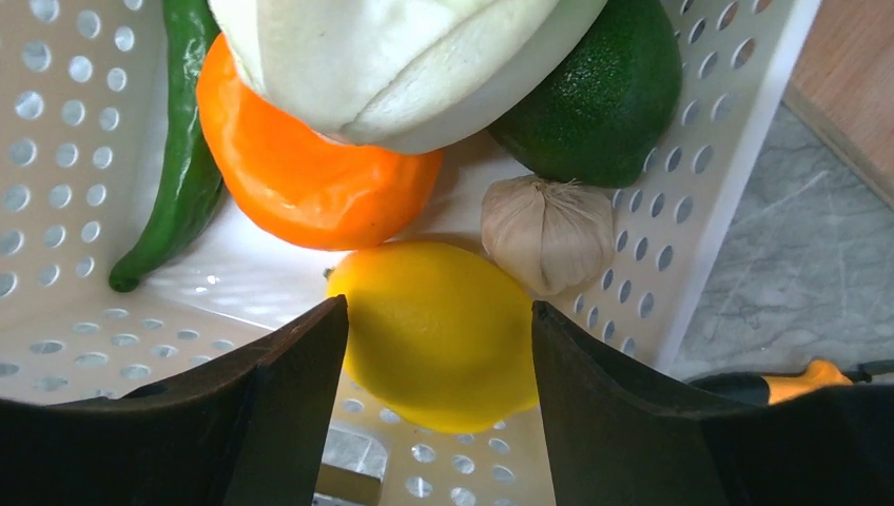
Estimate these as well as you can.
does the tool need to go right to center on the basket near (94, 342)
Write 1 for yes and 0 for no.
0

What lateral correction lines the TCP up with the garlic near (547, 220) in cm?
right: 3.7

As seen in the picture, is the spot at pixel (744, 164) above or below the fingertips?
above

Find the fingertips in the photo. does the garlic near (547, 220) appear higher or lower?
higher

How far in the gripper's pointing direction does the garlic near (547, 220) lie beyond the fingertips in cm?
2.7

